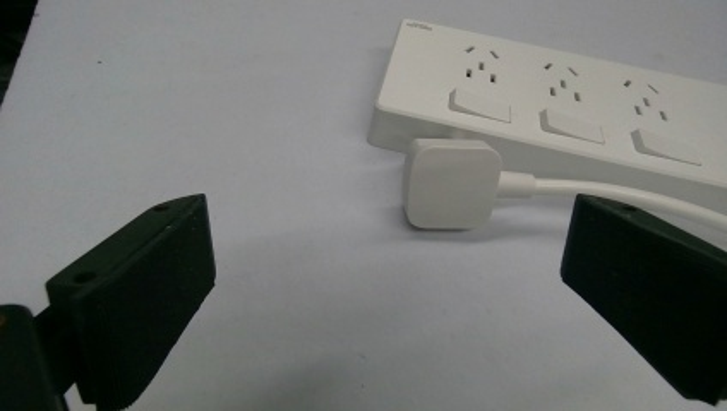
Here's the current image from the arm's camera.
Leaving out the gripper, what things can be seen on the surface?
There is a white power strip and a white plug with a cable on a pale surface.

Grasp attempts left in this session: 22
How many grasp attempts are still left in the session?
There are 22 grasp attempts left in the session.

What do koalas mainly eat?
Eucalyptus leaves

Tell me the distance from the viewpoint to the strip at pixel (556, 103).
187 millimetres

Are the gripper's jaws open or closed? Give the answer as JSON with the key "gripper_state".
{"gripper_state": "open"}

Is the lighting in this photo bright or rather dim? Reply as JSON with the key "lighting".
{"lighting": "rather dim"}

